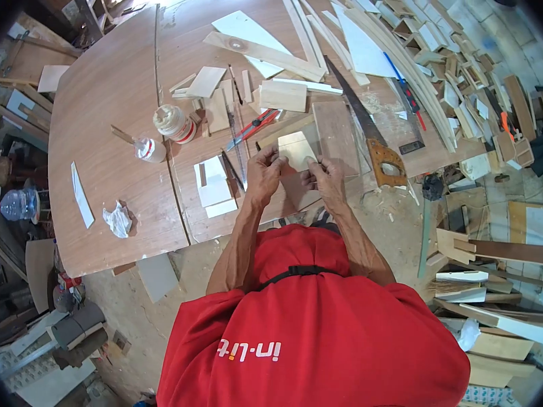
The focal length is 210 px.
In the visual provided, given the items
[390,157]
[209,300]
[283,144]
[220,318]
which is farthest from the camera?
[390,157]

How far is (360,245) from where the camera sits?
1.242 feet

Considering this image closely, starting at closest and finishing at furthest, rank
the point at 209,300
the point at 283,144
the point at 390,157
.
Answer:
the point at 209,300
the point at 283,144
the point at 390,157

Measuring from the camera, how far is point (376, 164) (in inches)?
20.04

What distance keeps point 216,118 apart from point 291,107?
21.0 centimetres

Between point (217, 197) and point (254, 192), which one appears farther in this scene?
point (217, 197)

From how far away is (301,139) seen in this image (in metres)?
0.420

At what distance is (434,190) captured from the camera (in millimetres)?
1236

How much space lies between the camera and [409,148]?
0.536m

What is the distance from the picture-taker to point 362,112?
521 mm

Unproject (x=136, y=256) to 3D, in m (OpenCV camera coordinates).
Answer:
(-0.446, 0.171, 0.567)

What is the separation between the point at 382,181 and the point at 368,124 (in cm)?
16.8

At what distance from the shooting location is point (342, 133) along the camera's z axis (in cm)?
50.7

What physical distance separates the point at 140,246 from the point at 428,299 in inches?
82.77

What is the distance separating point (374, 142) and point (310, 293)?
0.445 meters

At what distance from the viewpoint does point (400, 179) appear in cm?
51.5

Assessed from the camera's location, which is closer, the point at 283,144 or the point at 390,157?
the point at 283,144

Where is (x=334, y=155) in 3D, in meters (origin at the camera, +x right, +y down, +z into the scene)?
(0.163, -0.124, 0.513)

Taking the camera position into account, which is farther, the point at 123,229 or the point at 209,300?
the point at 123,229

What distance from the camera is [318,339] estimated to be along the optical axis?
0.179 metres

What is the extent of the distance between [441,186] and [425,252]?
1.791ft

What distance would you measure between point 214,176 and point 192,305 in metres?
0.332

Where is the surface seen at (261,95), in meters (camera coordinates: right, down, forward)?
(-0.029, -0.302, 0.526)
